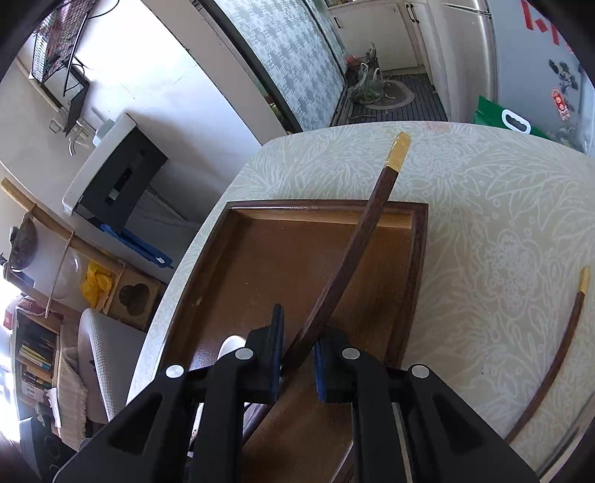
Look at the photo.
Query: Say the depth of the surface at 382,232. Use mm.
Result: It's 147mm away.
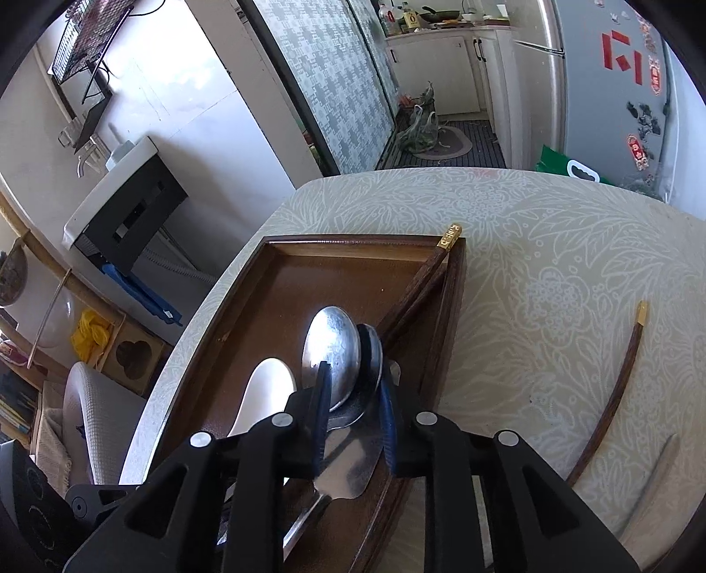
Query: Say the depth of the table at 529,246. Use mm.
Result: It's 172mm away.
